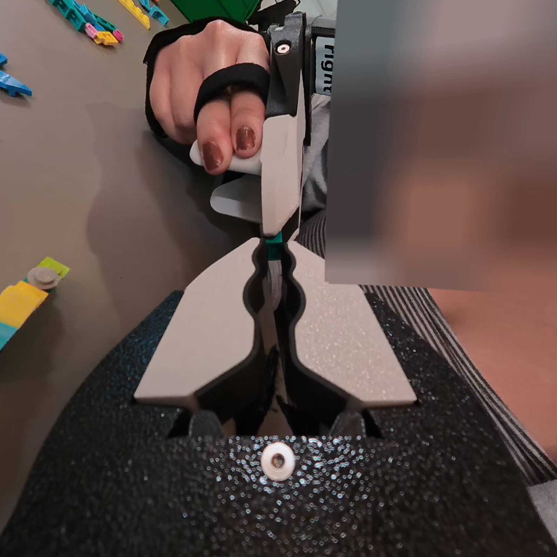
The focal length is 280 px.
please estimate depth for the point at (x=188, y=396)
Report lengths in inches. Answer: It's 2.5 in away.
What's the camera's distance to the point at (x=208, y=207)? Report lengths in inches. Answer: 8.6 in, roughly.
the point at (x=167, y=174) vs the point at (x=187, y=121), which is further away Answer: The point at (x=167, y=174), it's more distant.
